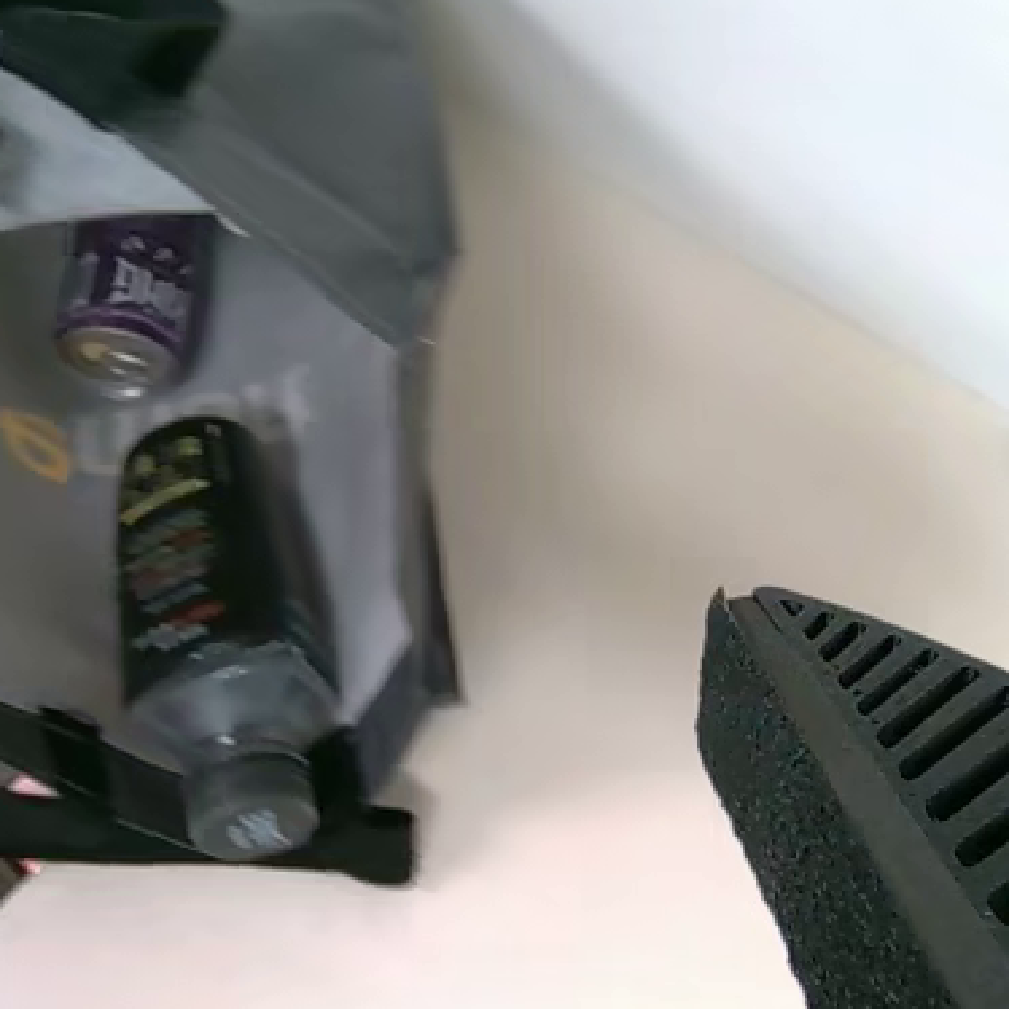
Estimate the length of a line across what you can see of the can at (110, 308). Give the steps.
Physical span ≈ 6.4 cm
Edges: (57, 308), (208, 308)
Span in the image = 208 - 57 = 151 px
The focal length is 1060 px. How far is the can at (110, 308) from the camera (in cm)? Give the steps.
Distance = focal length * physical span / span in the image = 1060 * 6.4 / 151 = 44.9 cm
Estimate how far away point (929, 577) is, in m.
0.430
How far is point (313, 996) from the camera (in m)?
0.371
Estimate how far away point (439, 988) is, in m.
0.371
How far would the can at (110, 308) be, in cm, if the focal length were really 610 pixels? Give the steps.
Distance = focal length * physical span / span in the image = 610 * 6.4 / 151 = 25.9 cm
